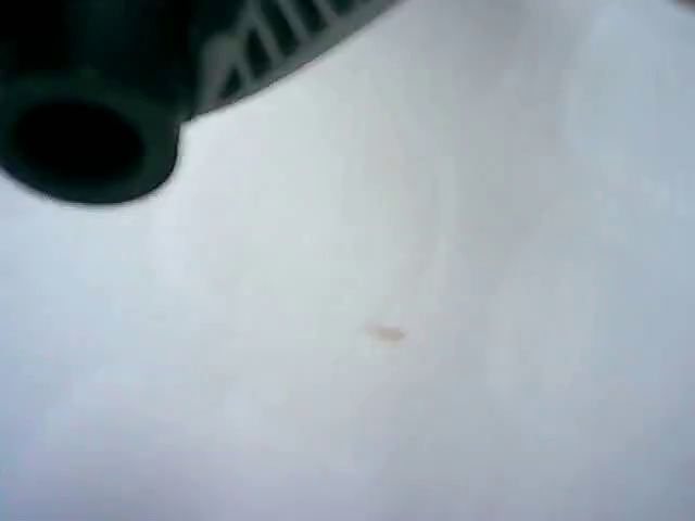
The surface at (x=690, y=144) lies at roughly 7.9 inches from the camera.
